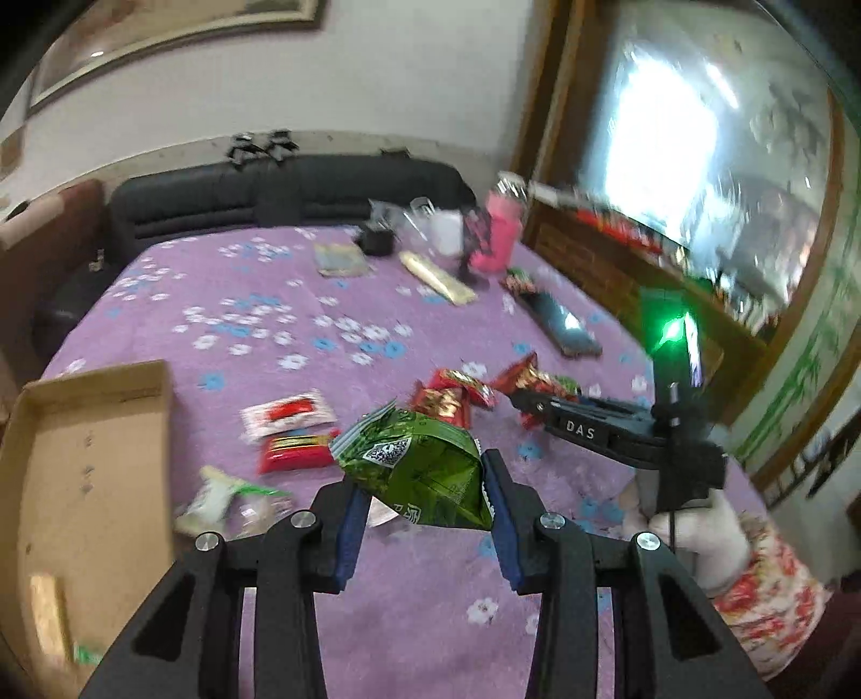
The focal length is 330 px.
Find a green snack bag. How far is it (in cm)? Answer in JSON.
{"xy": [410, 459], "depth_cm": 9.7}
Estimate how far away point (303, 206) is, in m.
1.233
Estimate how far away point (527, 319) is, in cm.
46.9
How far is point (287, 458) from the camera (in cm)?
21.8
